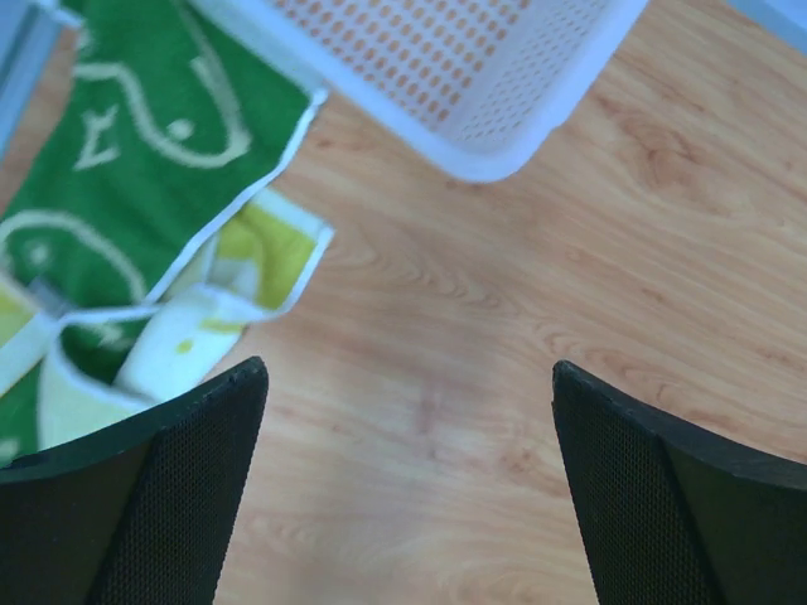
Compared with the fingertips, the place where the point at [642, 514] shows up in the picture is lower.
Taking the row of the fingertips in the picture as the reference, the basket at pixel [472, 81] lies above it.
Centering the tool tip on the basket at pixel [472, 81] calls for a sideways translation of 45 mm to the right.
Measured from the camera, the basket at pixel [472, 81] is 366 mm away.
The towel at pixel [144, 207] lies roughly 231 mm from the fingertips.
